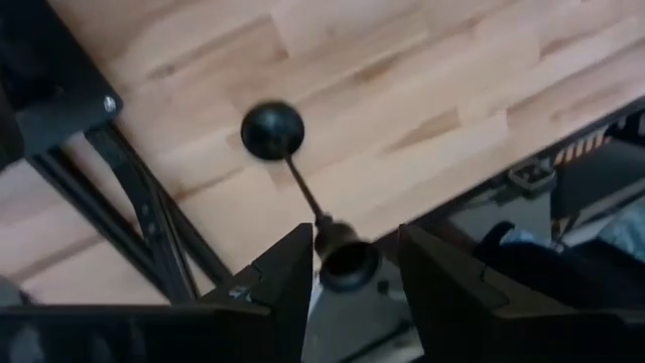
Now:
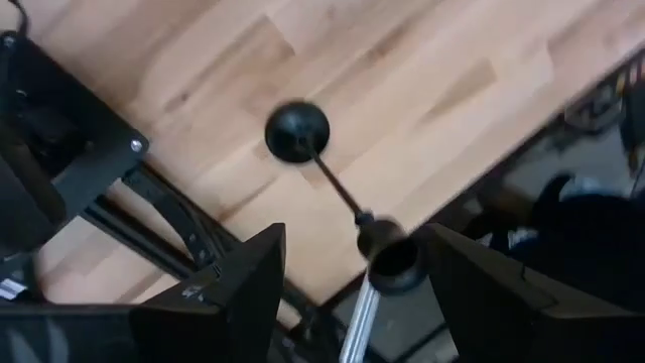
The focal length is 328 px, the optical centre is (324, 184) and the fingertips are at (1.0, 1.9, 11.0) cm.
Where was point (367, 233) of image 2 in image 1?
[324, 234]
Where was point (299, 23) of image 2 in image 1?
[300, 31]
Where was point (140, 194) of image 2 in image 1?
[101, 154]
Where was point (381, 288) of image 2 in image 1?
[331, 285]
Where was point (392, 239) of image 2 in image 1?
[346, 241]
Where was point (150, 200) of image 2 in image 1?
[110, 162]
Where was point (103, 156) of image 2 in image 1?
[70, 106]
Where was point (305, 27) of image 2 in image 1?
[305, 37]
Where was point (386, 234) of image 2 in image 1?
[341, 236]
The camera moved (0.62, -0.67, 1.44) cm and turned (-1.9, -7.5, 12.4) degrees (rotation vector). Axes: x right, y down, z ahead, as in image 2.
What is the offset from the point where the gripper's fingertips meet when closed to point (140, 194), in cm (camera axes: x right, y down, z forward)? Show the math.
Match in image 1: (101, 154)
Lens distortion: small, but the shift is too small to rely on once the turn is undone
Estimated depth ~ 30.3 cm
Right of the camera ~ -17.2 cm
Down from the camera ~ 0.9 cm
From the fingertips = (right, down, depth) - fingertips = (-17.2, 0.9, 30.3) - (1.0, 1.9, 11.0) = (-18.2, -1.0, 19.3) cm
Between the fingers? no
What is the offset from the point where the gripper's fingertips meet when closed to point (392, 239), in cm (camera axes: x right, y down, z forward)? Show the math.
Match in image 1: (346, 241)
Lens distortion: small
With the camera's turn undone = (346, 241) rotated by (1.9, 7.5, -12.4) degrees = (400, 220)
Disparity in y = 220 - 239 = -19 px
Pixels from centre = 220 - 184 = 36 px
Depth = (focal length * move down - pixels from centre * move ahead) / disparity = (328 * (-0.67) - 36 * 1.44) / (-19) = (-219.76 - 51.84) / (-19) = -271.6 / (-19) = 14.3 cm
Right of the camera = (x - centre x) * depth / focal length = (392 - 324) * 14.3 / 328 = 3.0 cm
Down from the camera = (y - centre y) * depth / focal length = (239 - 184) * 14.3 / 328 = 2.4 cm
From the fingertips = (right, down, depth) - fingertips = (3.0, 2.4, 14.3) - (1.0, 1.9, 11.0) = (2.0, 0.5, 3.3) cm
Between the fingers? no
